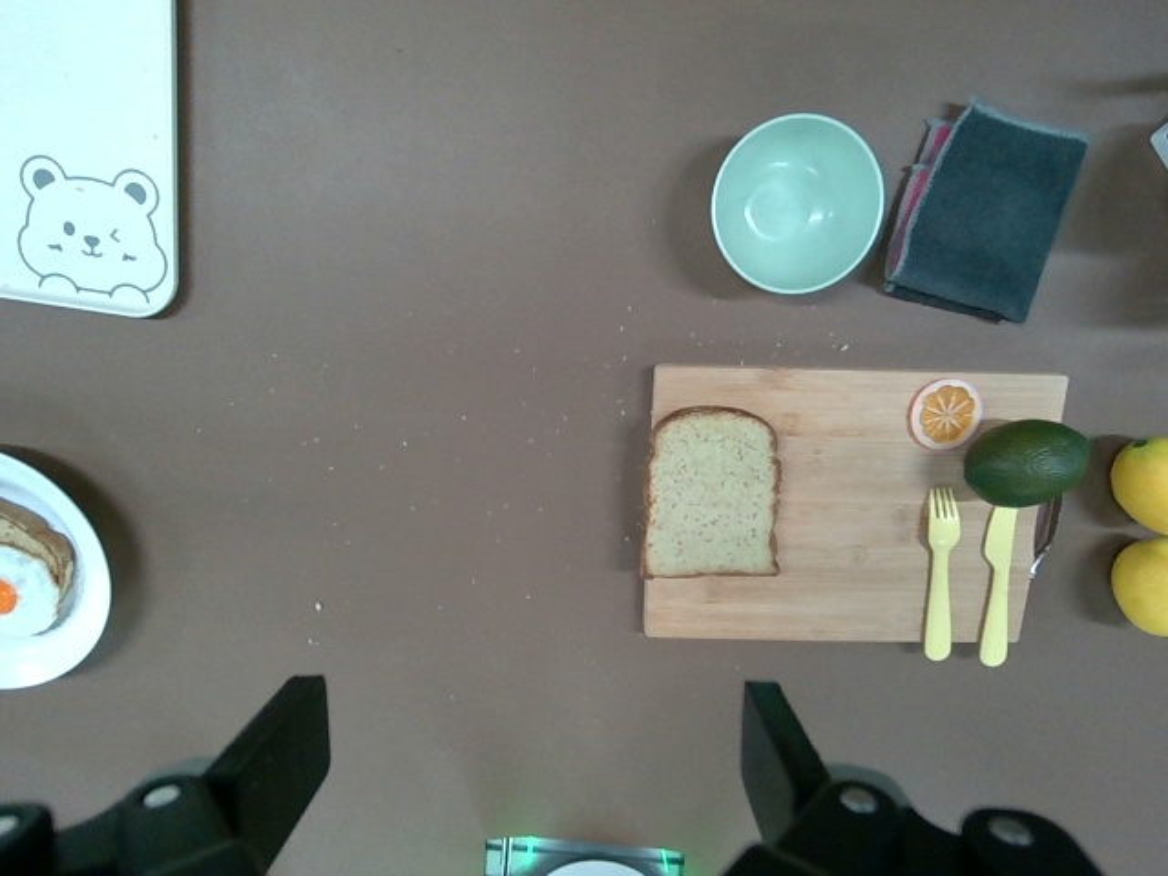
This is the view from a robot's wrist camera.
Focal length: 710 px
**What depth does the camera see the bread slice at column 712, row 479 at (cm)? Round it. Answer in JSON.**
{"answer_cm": 57}

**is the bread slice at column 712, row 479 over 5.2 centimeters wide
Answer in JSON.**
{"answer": true}

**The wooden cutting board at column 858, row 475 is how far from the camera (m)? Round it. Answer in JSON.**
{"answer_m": 0.58}

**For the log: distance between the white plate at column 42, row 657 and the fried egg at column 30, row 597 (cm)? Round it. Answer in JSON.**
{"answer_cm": 7}

